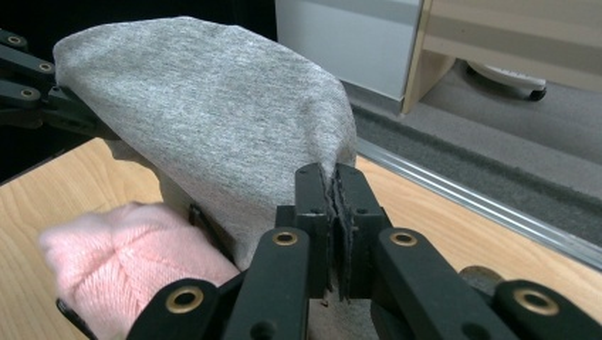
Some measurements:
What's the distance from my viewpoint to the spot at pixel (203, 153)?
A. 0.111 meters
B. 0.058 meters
A
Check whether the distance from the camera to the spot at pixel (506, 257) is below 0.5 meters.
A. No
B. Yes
B
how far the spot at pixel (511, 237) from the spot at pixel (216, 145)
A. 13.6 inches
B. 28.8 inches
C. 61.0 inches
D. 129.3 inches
A
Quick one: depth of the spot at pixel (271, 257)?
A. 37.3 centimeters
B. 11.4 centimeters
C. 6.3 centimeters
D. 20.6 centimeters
C
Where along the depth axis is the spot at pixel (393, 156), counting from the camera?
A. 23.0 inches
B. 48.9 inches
B
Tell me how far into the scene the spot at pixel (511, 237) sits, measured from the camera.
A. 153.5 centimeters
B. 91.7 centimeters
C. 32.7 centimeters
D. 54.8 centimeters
C
